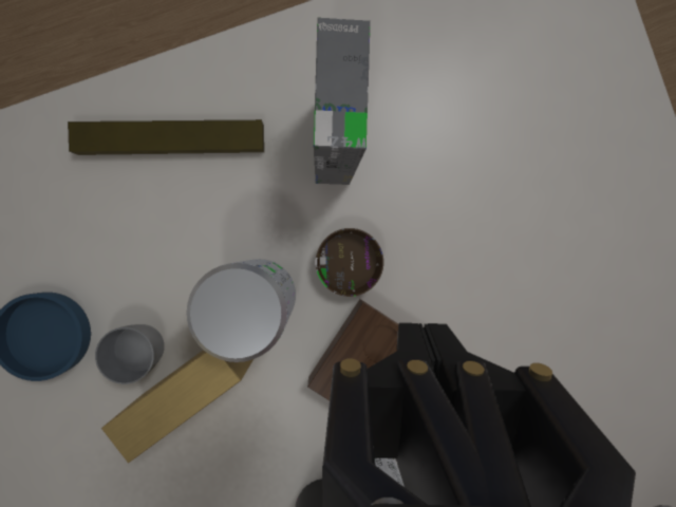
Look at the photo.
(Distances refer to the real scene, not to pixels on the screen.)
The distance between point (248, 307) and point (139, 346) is 172mm.
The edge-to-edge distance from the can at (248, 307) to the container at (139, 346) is 67mm.
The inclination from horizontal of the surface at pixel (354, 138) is 0°.
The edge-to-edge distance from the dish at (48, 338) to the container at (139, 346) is 25mm.
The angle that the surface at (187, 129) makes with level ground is 0°.
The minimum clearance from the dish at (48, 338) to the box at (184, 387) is 69mm.
